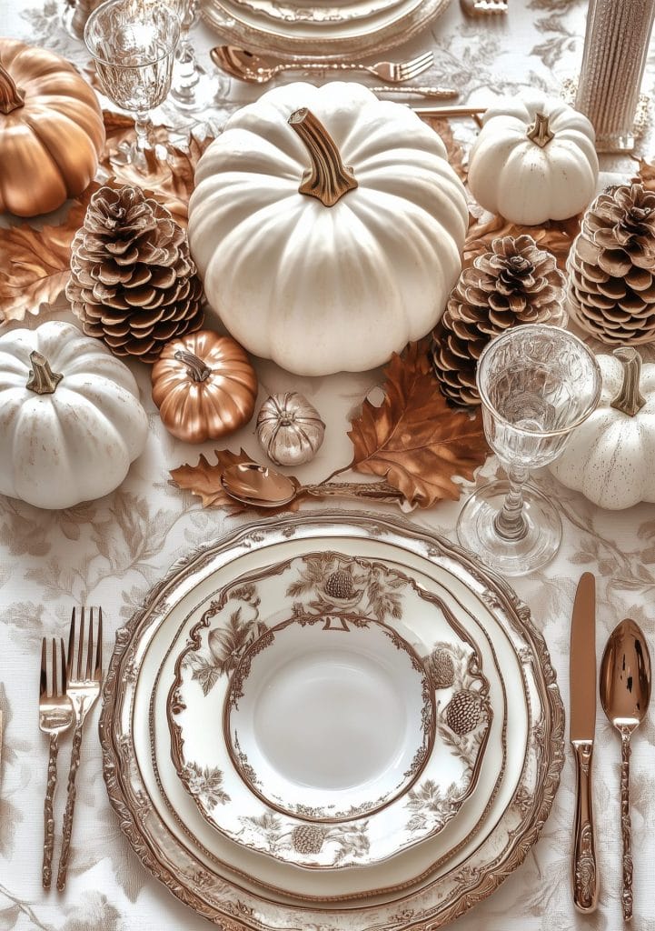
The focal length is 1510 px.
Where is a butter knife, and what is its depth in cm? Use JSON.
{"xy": [582, 740], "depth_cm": 100.0}
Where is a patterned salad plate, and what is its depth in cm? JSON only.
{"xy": [328, 711], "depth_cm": 102.3}
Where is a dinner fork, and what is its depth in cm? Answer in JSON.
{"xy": [82, 708], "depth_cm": 102.3}
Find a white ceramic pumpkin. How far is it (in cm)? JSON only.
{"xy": [325, 227], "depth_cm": 108.8}
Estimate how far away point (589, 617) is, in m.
1.047
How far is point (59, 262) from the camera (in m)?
1.224
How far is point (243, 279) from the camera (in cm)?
110.1
